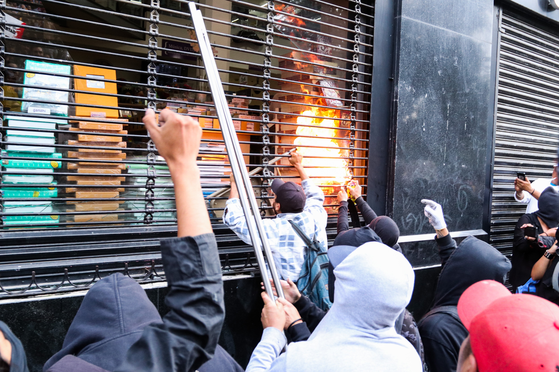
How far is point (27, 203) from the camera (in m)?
3.035
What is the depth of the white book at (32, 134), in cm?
298.2
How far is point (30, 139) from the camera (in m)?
3.002
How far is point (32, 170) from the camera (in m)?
2.980
